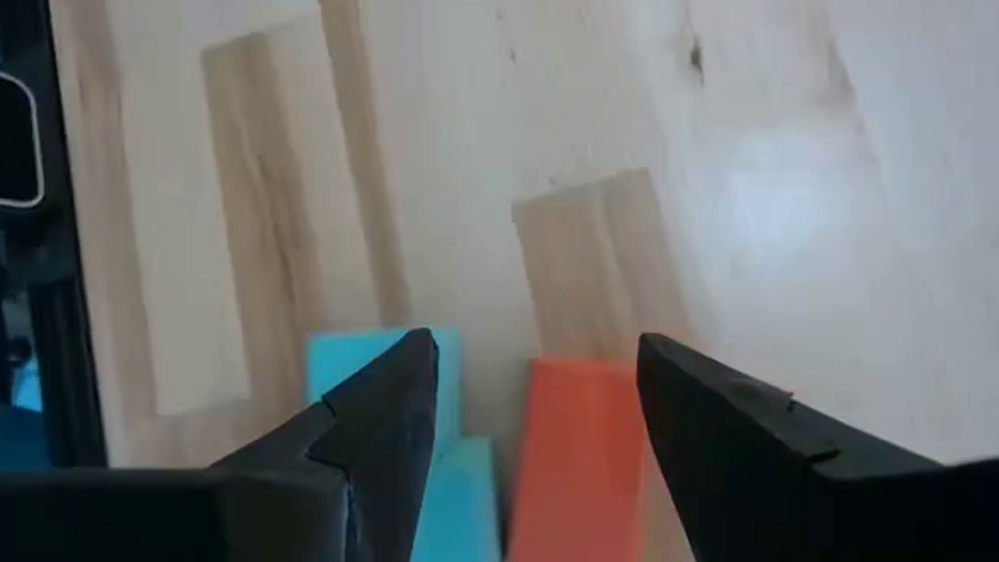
Q: How far must the end effector move forward until its tips are level with the orange block?
A: The orange block is 7 mm ahead.
